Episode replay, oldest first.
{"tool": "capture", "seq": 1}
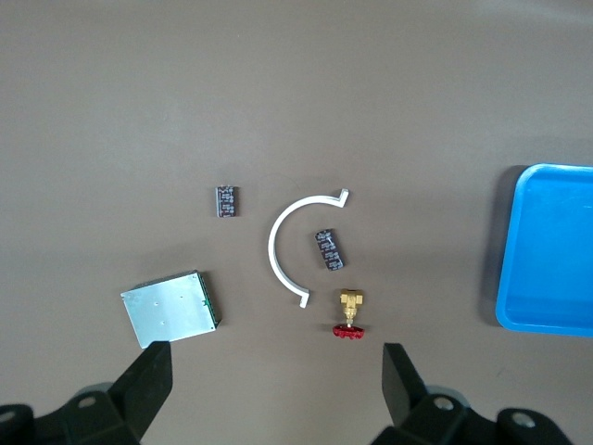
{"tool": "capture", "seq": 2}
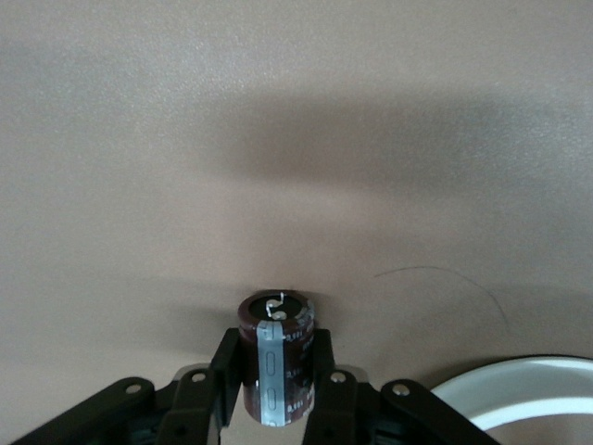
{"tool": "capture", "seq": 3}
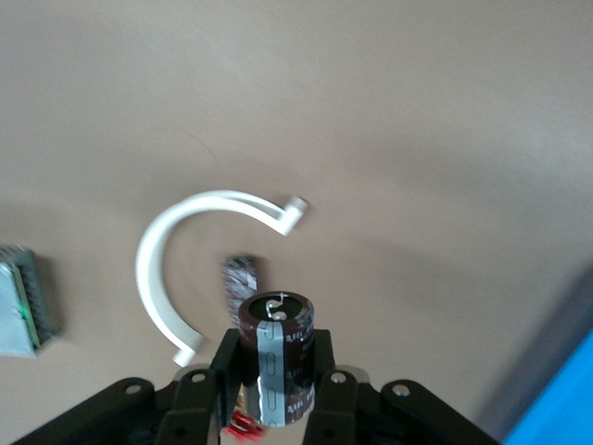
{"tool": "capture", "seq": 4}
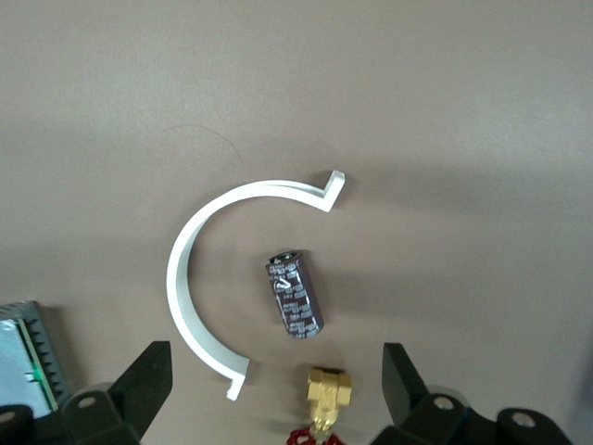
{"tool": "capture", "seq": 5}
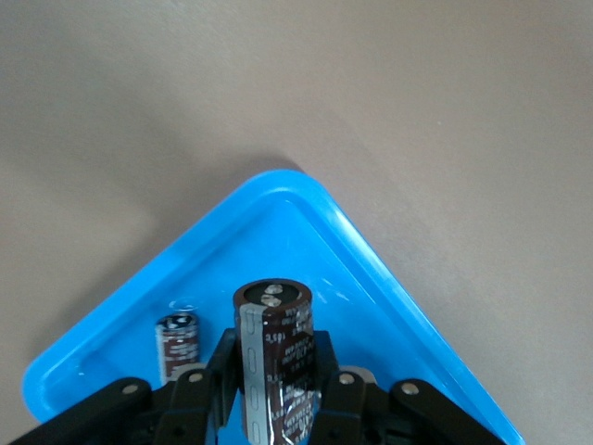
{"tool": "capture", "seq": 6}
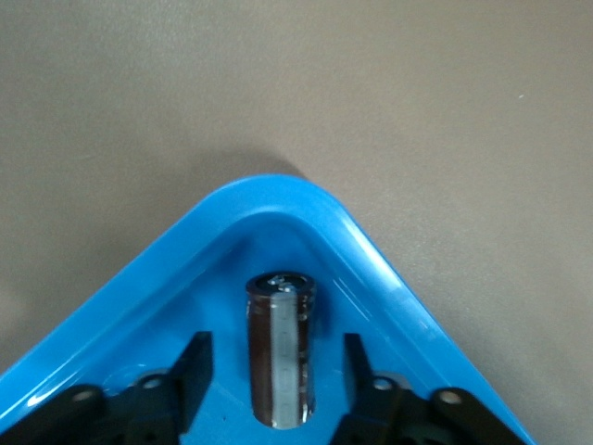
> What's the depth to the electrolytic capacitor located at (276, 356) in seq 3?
13.0 cm
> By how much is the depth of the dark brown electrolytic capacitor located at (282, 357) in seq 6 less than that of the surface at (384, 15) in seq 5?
9.4 cm
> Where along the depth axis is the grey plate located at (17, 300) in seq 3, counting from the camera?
32.6 cm
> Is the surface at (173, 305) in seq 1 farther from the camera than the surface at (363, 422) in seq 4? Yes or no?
yes
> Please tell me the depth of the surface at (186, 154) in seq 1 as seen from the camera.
56.7 cm
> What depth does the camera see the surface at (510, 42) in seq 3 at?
24.7 cm
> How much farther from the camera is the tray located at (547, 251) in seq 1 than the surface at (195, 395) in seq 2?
46.5 cm
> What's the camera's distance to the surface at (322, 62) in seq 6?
14.7 cm
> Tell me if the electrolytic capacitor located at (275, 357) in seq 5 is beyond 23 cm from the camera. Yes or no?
no
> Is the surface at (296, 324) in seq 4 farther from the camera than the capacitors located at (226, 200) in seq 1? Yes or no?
no
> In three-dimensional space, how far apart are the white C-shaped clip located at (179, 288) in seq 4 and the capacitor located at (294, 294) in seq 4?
9.0 cm
